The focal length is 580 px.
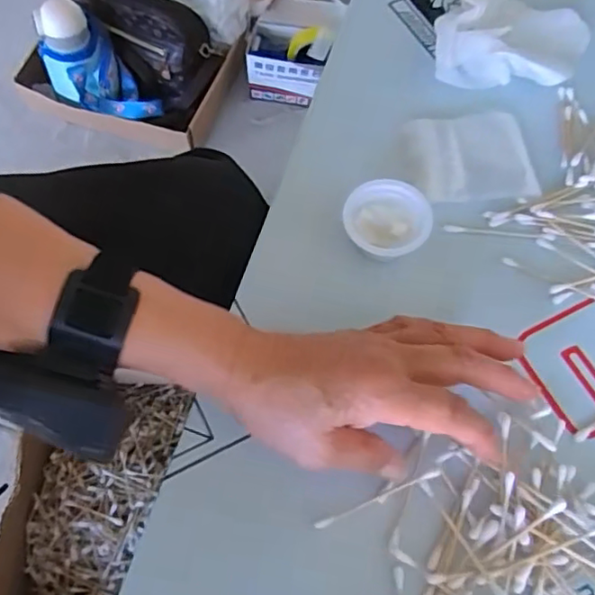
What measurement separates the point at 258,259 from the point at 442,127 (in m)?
0.165

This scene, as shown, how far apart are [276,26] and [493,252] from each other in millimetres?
723

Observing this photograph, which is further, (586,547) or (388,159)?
(388,159)

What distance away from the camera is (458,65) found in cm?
42.9

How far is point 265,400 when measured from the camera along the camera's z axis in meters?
0.288

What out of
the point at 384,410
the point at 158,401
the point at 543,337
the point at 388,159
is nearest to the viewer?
the point at 384,410

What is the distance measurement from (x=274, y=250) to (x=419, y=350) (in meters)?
0.128

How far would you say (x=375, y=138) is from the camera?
16.26 inches

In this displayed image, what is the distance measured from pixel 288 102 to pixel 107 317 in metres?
0.811

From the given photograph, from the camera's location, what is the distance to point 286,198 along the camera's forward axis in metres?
0.392

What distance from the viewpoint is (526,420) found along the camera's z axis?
33.8 cm

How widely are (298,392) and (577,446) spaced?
174mm

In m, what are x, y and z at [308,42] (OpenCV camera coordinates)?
(0.016, -0.401, 0.903)

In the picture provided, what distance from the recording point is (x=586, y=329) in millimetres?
370

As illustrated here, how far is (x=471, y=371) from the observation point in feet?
0.989

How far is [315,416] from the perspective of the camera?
0.280m

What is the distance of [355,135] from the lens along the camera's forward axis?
1.353 ft

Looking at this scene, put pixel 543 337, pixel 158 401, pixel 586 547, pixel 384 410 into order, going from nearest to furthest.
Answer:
pixel 384 410
pixel 586 547
pixel 543 337
pixel 158 401

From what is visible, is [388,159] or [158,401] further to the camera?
[158,401]

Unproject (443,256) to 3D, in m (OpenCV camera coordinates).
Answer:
(0.097, -0.028, 0.392)

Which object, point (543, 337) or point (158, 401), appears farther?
point (158, 401)

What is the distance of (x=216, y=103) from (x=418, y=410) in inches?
32.33

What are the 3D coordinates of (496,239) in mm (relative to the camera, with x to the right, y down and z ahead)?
(132, -39, 392)
